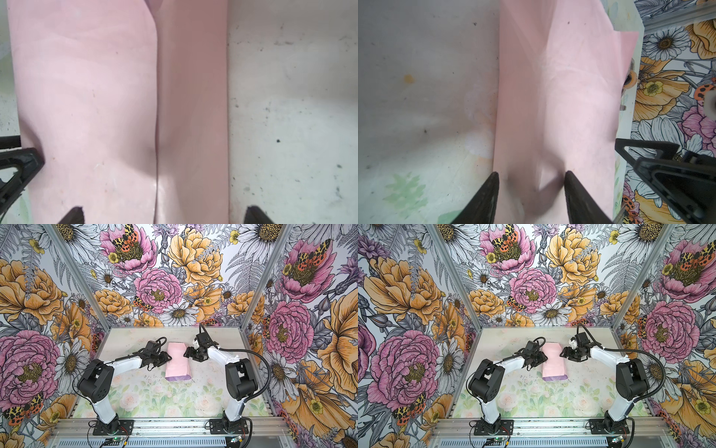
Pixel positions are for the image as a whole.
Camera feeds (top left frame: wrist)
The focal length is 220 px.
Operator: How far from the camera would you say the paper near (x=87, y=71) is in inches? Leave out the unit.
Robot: 4
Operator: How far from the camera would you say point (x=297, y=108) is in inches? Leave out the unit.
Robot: 6
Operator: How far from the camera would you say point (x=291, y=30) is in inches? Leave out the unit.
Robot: 5
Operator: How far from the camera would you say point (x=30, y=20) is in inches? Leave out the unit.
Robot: 5
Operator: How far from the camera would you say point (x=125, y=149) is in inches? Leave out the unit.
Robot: 5
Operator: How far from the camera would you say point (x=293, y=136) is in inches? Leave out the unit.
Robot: 6
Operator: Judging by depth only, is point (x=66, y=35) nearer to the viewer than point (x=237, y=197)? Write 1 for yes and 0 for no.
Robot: 1
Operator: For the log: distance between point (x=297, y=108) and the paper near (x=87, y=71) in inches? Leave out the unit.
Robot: 5
